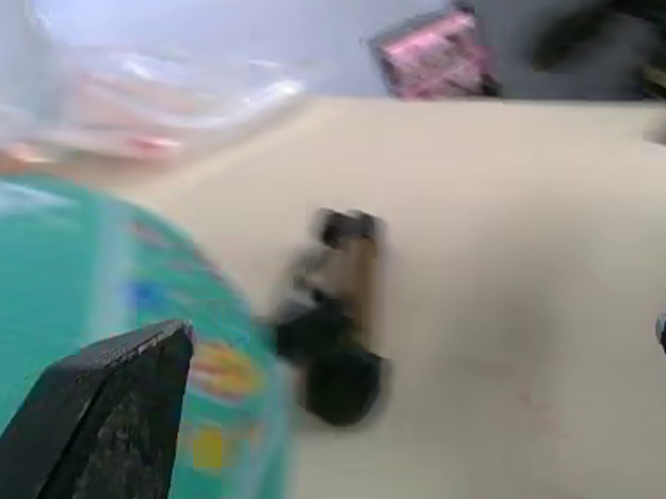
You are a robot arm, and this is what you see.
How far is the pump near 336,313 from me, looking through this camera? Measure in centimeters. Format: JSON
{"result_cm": 34.5}
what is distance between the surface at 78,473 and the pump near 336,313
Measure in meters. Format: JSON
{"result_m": 0.281}
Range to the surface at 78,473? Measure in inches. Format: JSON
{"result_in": 2.6}
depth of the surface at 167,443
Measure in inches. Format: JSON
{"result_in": 3.6}
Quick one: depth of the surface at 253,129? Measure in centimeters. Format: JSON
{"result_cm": 67.9}
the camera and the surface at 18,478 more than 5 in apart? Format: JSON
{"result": false}
